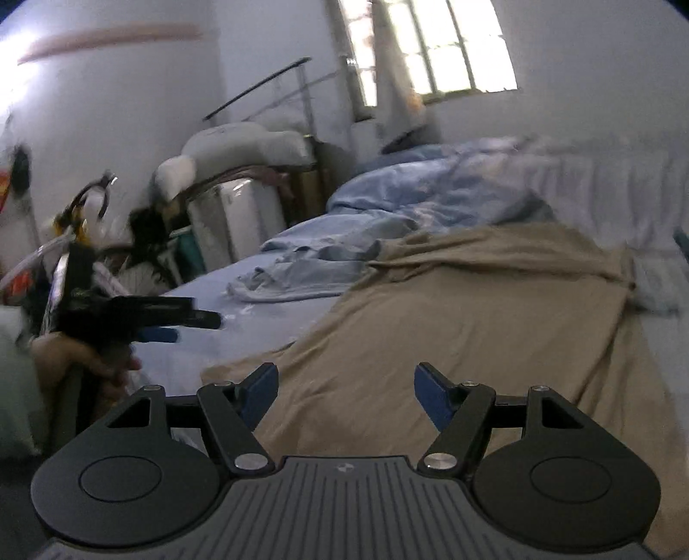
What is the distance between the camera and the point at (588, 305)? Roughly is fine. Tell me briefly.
In camera coordinates, the point at (588, 305) has a depth of 0.33m.
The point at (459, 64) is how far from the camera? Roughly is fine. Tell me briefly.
Looking through the camera, the point at (459, 64) is about 1.24m away.
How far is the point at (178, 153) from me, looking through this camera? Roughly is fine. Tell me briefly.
The depth of the point at (178, 153) is 1.89m.
